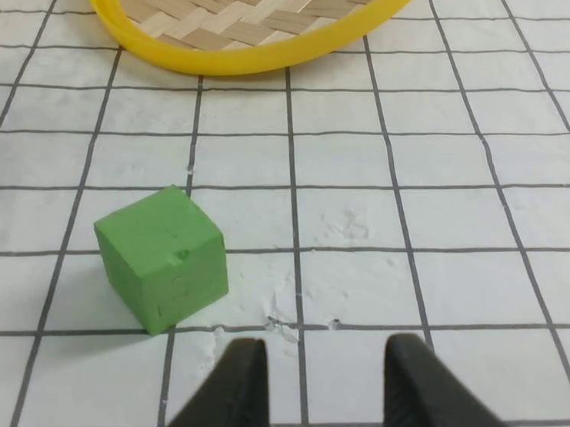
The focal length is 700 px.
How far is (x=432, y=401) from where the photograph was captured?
0.09m

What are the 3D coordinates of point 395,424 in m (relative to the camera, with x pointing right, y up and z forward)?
(0.017, -0.032, 0.106)

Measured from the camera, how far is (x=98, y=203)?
0.31m

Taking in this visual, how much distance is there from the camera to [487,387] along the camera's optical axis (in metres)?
0.25

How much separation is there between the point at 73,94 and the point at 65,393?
0.18 metres

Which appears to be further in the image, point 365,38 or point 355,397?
point 365,38

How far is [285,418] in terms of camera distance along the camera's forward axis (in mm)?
236

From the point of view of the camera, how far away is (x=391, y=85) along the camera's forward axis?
38.3 centimetres

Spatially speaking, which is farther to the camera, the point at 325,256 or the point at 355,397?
the point at 325,256

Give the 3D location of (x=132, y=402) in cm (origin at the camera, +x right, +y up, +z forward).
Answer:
(-5.2, -6.4, 23.9)

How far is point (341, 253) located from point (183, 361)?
8.1 centimetres

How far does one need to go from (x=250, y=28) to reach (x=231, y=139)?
0.09 metres

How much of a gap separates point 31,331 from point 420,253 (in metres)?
0.15

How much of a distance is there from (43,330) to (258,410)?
7.17 inches

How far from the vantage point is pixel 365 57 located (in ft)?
1.33

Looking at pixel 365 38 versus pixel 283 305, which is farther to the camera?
pixel 365 38

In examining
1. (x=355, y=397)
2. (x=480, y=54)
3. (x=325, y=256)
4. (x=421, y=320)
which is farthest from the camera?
(x=480, y=54)

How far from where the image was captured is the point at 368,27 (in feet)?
1.19

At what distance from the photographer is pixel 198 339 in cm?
25.8

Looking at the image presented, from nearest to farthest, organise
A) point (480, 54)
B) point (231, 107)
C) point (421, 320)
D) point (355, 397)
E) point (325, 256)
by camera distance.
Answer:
point (355, 397), point (421, 320), point (325, 256), point (231, 107), point (480, 54)

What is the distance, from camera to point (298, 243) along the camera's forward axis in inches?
11.58

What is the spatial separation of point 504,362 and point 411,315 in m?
0.04

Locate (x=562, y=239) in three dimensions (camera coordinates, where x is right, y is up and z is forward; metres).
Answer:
(0.119, -0.011, 0.299)
